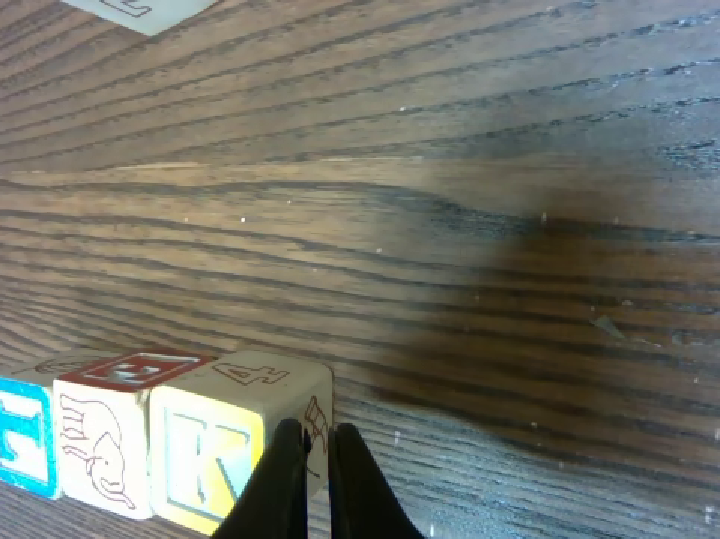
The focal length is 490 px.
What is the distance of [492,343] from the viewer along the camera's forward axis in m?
0.103

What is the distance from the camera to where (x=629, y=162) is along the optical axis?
0.091 m

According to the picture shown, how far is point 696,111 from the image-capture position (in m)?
0.086

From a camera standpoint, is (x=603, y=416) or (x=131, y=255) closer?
(x=603, y=416)

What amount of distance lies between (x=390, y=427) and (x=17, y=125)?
0.154 meters

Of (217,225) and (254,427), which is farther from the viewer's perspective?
(217,225)

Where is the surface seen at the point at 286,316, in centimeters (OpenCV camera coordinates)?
(-1.9, 1.2, 12.2)

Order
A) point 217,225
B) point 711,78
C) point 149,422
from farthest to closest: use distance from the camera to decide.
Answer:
point 217,225 → point 149,422 → point 711,78

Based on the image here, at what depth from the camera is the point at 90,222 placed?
14.6 cm

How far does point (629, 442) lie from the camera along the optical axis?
0.095m

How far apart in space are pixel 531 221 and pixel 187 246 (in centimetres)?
8.8

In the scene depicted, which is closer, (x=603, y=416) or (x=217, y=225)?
(x=603, y=416)

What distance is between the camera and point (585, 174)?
0.307 ft

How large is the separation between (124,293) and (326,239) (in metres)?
0.071

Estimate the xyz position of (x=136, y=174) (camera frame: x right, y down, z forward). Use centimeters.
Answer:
(-6.5, -2.7, 13.6)

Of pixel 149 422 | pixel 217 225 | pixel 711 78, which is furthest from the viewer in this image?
pixel 217 225

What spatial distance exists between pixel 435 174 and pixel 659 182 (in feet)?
0.132

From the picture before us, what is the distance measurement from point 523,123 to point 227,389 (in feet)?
0.269

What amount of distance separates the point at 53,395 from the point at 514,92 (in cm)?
12.6

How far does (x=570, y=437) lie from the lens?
99 millimetres

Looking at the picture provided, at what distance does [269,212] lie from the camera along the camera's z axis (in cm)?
12.0

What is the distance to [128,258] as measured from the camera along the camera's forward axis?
141 millimetres

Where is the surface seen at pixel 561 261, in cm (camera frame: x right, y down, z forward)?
(3.9, -0.1, 9.6)
